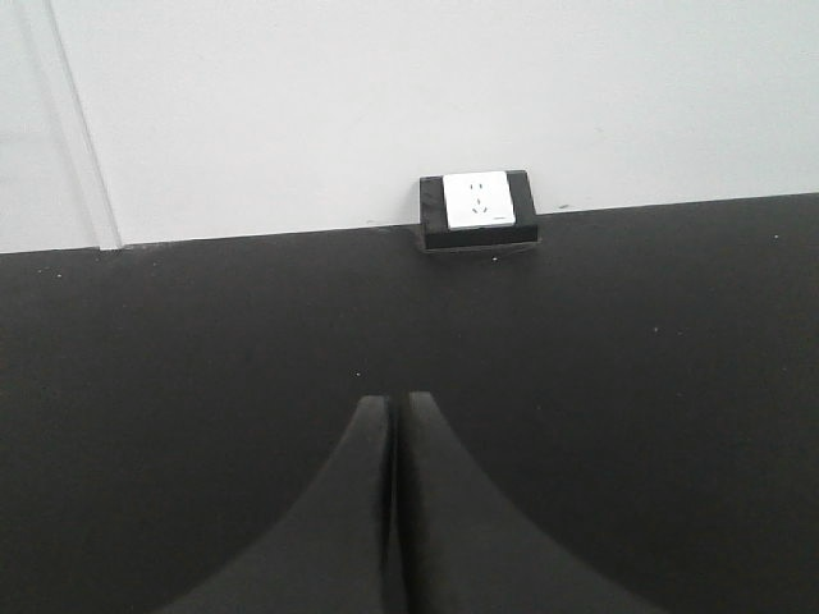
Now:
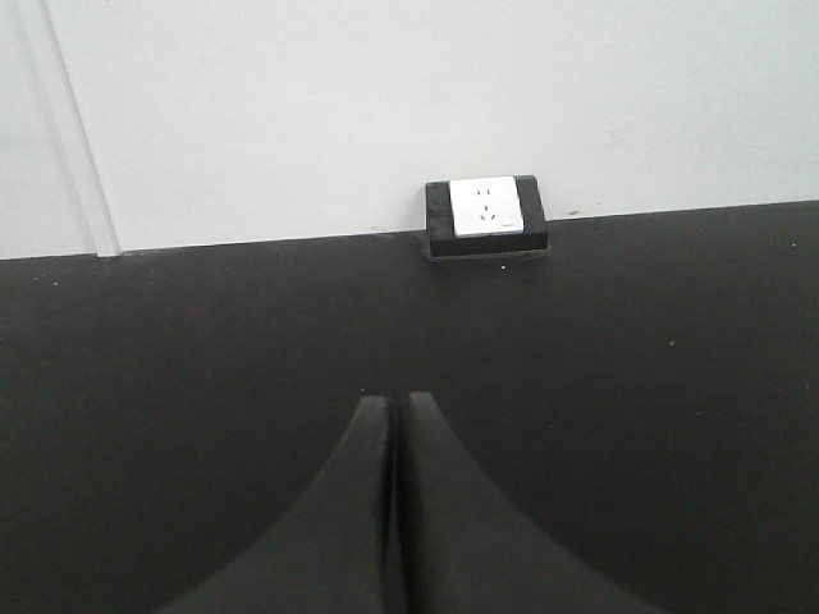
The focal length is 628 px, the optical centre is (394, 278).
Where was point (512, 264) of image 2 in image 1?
[503, 255]
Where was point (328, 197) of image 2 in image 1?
[324, 192]
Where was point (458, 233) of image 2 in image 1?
[451, 226]
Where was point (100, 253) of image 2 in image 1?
[102, 247]
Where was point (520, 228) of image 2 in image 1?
[511, 221]
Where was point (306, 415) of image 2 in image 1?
[303, 398]
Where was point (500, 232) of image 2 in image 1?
[492, 224]
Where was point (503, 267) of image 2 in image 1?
[495, 259]
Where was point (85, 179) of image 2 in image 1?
[87, 174]
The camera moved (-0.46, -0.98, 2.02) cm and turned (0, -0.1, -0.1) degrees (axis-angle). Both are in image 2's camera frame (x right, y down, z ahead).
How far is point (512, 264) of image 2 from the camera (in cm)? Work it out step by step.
Match in image 1: (503, 255)
Lens distortion: small
Corrected for the turn = (503, 255) rotated by (0, 0.1, 0.1) degrees = (504, 255)
Shift in y = 255 − 264 = -9 px, too small to triangulate
Depth by eye ≈ 74.9 cm
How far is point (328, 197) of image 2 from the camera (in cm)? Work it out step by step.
Match in image 1: (324, 192)
Lens distortion: small
Corrected for the turn = (324, 192) rotated by (0, 0.1, 0.1) degrees = (325, 192)
Shift in y = 192 − 197 = -5 px, too small to triangulate
Depth by eye ≈ 83.6 cm
